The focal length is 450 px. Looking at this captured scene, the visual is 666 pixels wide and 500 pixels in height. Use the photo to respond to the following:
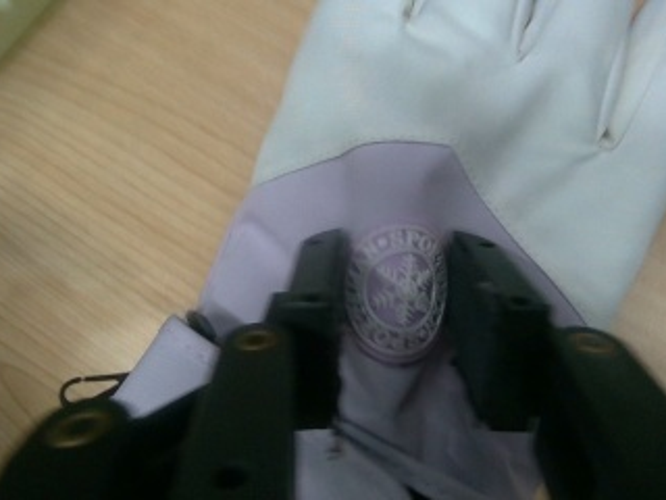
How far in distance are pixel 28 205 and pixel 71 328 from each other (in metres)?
0.06

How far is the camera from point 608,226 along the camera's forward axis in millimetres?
109

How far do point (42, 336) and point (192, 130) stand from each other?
4.19 inches

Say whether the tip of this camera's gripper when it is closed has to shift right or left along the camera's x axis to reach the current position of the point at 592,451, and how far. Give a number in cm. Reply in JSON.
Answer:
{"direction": "right", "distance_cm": 1.7}

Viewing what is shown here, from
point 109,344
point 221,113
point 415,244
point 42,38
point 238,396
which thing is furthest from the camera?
point 42,38

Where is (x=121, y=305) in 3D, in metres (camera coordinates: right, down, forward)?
(-0.086, 0.022, 0.187)

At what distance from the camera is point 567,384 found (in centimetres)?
6.1

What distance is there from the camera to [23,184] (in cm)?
21.1

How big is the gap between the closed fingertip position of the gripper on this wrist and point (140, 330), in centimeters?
11.7

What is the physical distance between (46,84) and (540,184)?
0.767ft

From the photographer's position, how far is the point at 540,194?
0.11 meters

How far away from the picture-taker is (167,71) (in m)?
0.22

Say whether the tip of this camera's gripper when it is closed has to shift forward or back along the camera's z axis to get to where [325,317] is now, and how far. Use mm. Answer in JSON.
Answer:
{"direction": "back", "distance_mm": 39}

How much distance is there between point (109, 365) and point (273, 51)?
6.05 inches

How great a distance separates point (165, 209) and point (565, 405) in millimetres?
175

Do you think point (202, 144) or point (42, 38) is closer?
point (202, 144)

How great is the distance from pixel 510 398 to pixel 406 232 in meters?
0.04

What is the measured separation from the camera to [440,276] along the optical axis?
0.304 feet

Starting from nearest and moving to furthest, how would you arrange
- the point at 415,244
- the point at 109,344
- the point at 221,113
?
the point at 415,244 < the point at 109,344 < the point at 221,113

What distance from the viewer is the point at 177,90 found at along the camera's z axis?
21.3 cm

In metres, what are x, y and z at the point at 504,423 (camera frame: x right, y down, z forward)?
(0.027, 0.027, 0.069)

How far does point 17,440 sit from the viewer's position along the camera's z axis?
0.18m

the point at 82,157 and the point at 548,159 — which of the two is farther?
the point at 82,157

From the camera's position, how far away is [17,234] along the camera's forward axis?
0.670ft

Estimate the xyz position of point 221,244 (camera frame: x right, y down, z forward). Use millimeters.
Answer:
(-41, -2, 171)

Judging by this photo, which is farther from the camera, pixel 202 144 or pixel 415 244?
pixel 202 144

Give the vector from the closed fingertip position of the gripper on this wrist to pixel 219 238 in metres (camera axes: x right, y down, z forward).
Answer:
(-0.060, -0.011, 0.077)
